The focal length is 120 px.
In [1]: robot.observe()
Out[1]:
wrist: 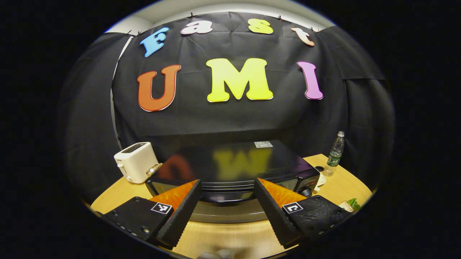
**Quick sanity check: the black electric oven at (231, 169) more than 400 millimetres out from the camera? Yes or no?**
no

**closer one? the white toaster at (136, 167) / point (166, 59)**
the white toaster at (136, 167)

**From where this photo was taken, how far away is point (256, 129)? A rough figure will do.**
about 557 millimetres

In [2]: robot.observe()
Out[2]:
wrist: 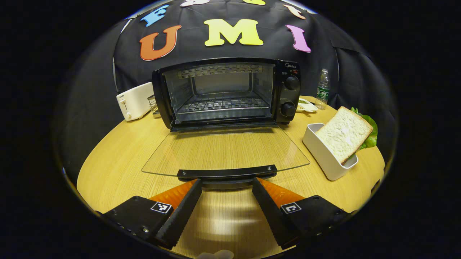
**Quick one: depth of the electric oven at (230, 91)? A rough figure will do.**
about 423 millimetres

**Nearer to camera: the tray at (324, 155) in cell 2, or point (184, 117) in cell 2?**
the tray at (324, 155) in cell 2

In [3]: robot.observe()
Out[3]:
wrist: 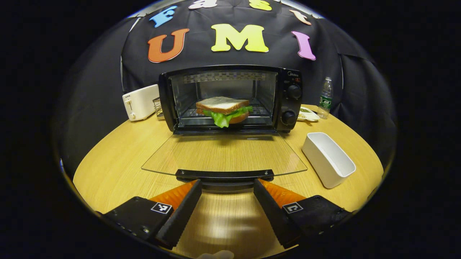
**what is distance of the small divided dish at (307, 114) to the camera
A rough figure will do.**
about 386 millimetres

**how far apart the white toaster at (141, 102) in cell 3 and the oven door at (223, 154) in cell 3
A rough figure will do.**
about 456 millimetres

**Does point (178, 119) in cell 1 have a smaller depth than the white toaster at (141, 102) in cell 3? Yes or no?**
no

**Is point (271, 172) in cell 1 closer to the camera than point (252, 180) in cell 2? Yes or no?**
no

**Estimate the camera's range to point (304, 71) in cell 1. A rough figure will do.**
about 494 millimetres

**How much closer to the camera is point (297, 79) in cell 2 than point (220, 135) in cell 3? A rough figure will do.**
106 millimetres

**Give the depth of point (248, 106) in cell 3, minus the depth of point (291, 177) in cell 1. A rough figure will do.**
122 millimetres

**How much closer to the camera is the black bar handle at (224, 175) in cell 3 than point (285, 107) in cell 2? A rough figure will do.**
91 millimetres

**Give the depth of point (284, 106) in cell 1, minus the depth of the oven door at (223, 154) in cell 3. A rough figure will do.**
301 millimetres

